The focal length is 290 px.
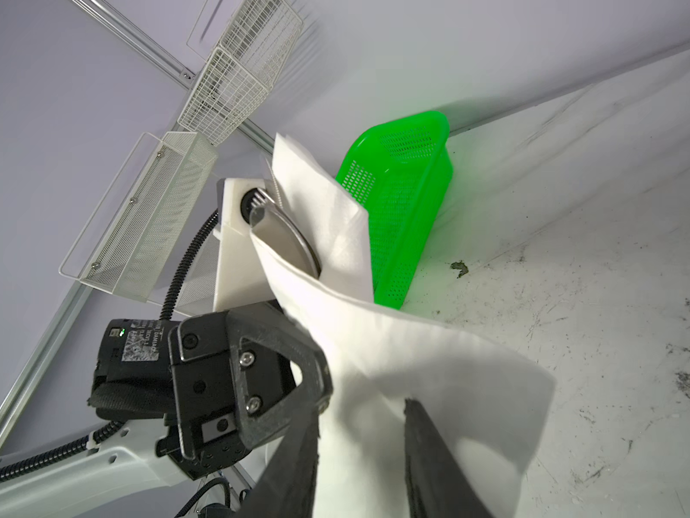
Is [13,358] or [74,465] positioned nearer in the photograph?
[74,465]

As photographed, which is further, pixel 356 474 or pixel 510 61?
pixel 510 61

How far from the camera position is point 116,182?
0.629 meters

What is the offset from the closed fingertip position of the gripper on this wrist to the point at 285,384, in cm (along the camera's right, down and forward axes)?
(-3.4, 1.5, 6.3)

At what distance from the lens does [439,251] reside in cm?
49.0

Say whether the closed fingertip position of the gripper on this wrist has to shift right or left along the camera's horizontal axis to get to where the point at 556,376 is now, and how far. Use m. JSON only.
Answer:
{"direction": "right", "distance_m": 0.230}

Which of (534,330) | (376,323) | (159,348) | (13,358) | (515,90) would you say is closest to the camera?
(376,323)

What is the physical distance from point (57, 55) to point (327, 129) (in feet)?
1.784

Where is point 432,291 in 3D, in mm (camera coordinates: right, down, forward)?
(144, 49, 470)

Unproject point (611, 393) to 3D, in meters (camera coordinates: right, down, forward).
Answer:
(0.262, 0.123, 0.276)

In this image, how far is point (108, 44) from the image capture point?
62.8cm

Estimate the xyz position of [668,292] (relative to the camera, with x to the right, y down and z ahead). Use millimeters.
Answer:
(320, 31, 272)

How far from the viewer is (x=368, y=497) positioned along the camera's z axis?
0.317 feet

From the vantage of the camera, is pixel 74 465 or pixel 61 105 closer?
pixel 74 465

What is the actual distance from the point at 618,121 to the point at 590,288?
22.1cm

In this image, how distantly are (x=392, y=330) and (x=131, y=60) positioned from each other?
860 mm

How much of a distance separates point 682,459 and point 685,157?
0.285 metres

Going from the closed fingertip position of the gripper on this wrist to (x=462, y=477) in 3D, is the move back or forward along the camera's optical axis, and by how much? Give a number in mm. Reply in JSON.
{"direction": "back", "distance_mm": 31}

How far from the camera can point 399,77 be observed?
1.774 feet

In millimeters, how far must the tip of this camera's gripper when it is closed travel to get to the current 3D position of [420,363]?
28

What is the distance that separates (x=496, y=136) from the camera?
496 millimetres

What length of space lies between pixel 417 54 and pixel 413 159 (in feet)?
0.589

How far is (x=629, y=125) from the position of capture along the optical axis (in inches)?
13.80

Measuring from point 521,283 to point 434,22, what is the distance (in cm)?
39.3

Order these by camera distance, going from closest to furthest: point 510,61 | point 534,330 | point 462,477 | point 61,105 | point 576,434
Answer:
1. point 462,477
2. point 576,434
3. point 534,330
4. point 510,61
5. point 61,105

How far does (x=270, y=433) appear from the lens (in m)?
0.136

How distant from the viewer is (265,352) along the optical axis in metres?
0.156
